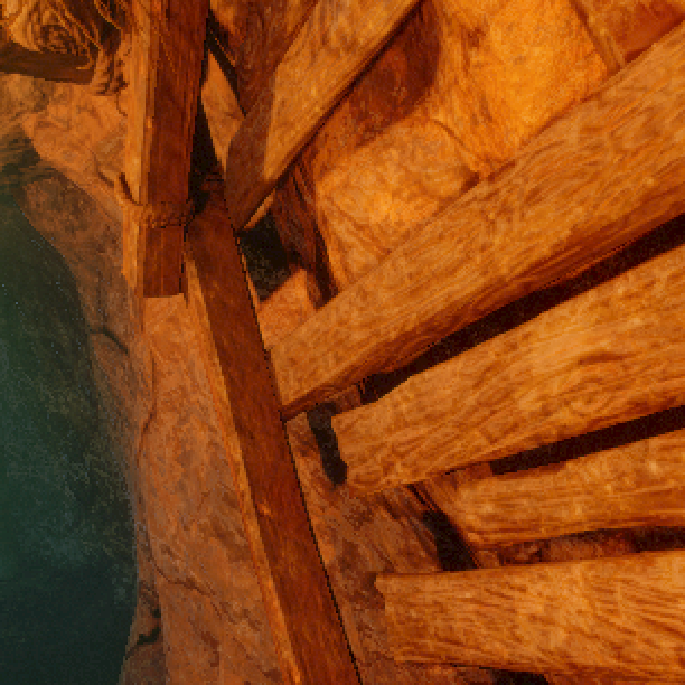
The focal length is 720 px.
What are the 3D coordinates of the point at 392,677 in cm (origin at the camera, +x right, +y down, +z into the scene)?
(21, 142, 290)

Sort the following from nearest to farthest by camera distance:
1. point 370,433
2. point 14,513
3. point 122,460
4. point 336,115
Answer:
point 370,433
point 336,115
point 122,460
point 14,513

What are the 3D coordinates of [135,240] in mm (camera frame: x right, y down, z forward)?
(-689, -325, 2405)

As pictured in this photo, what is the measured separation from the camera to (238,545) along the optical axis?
3690 millimetres

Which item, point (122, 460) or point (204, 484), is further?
point (122, 460)

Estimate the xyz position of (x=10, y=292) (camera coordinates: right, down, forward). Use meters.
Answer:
(-3.18, -0.45, 6.84)

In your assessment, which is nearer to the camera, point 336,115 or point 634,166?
point 634,166

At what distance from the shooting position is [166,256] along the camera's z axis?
2.45 metres

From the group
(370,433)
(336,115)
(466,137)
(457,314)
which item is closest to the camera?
(457,314)

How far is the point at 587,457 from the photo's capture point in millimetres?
1383

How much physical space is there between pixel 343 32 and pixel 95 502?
6.64m

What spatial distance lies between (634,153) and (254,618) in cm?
310

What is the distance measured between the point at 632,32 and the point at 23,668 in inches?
293

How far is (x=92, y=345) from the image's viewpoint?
220 inches

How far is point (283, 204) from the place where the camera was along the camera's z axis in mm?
2882

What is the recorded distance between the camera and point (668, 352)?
3.98ft

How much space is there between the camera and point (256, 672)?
3542mm

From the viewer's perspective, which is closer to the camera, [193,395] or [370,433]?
[370,433]

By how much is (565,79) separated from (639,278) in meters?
0.47

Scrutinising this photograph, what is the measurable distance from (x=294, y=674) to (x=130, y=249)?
1493 mm

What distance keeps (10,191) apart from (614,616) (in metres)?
4.98

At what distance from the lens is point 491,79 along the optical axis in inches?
63.2

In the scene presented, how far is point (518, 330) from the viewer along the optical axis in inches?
58.7
